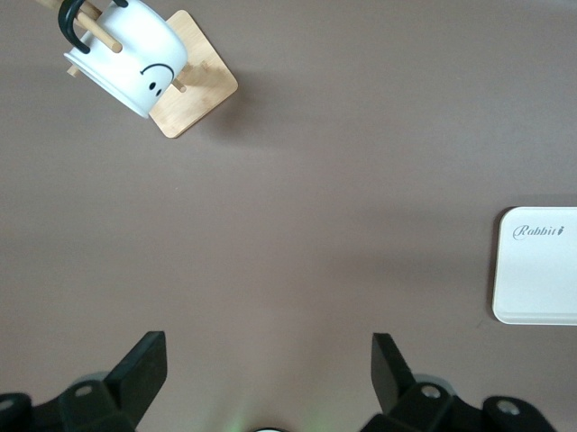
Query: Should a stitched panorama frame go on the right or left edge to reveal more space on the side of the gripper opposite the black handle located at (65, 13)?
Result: right
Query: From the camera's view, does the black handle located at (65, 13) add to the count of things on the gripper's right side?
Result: no
